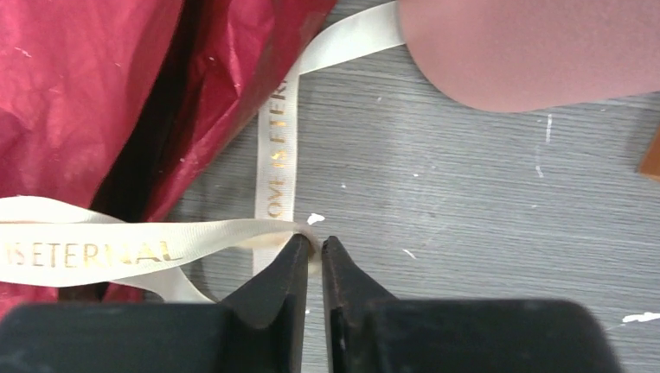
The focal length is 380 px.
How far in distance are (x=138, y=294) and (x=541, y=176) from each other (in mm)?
253

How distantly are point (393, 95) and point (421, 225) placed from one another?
82 mm

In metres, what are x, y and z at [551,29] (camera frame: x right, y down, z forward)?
(0.064, -0.046, 0.111)

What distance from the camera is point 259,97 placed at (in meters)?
0.17

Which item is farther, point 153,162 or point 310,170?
point 310,170

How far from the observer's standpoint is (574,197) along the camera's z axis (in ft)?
0.78

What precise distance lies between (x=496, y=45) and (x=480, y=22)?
0.034 feet

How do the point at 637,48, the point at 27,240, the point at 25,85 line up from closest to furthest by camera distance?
the point at 637,48 < the point at 27,240 < the point at 25,85

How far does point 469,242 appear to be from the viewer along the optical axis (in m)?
0.24

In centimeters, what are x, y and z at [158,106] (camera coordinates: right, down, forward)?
(-8.4, -3.9, 18.3)

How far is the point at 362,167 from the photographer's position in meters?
0.23

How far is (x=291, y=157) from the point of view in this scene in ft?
0.74

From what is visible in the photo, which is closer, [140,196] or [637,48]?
[637,48]

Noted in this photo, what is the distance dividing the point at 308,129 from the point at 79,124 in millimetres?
120

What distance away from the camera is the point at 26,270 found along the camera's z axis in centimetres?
13.9

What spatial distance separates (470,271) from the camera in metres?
0.24

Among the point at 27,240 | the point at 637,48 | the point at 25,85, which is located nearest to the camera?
the point at 637,48

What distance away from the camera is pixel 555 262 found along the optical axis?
0.802 feet

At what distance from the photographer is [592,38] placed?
10.4cm

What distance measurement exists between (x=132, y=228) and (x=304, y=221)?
11.4cm

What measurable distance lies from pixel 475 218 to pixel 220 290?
169 millimetres

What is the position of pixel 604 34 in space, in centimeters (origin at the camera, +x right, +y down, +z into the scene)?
(7.2, -4.0, 10.0)

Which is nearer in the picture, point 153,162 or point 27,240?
point 27,240
